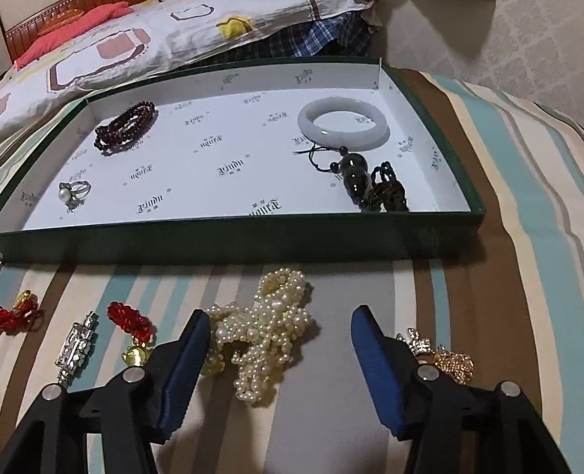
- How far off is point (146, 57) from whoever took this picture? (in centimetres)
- roughly 50.3 centimetres
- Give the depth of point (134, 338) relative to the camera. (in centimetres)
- roughly 11.9 centimetres
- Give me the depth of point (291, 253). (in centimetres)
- roughly 13.8 centimetres
